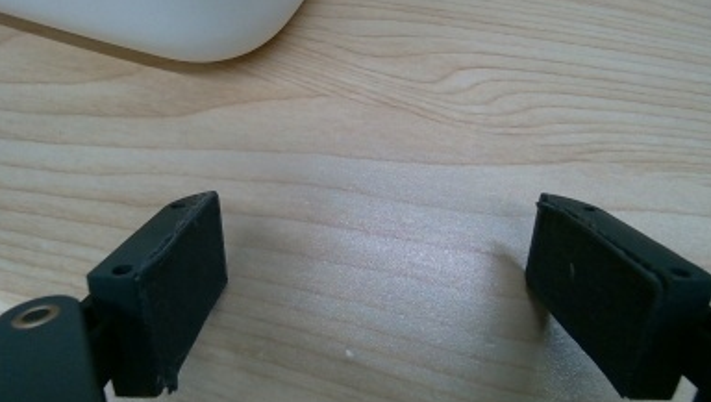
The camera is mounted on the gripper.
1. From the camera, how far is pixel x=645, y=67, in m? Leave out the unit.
0.141
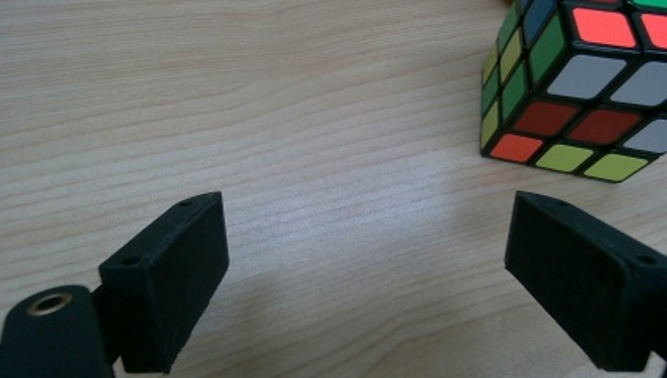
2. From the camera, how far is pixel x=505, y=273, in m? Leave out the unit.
0.119
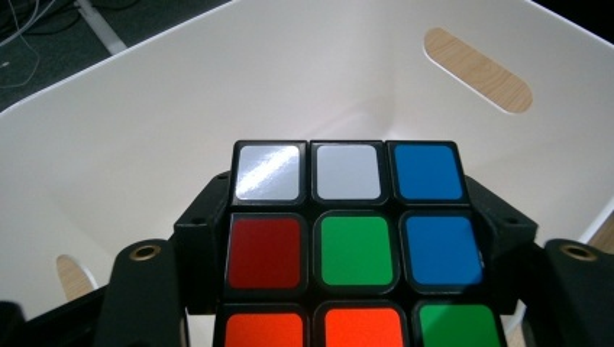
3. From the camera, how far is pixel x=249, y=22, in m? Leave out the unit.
0.181
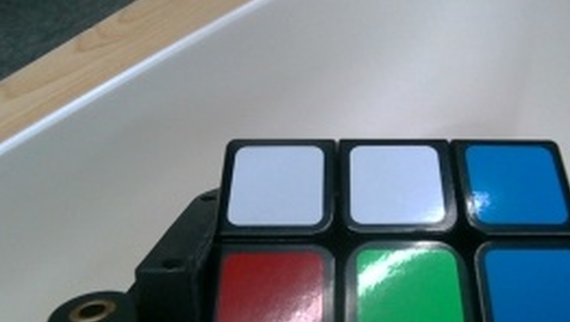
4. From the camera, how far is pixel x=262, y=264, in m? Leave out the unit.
0.078
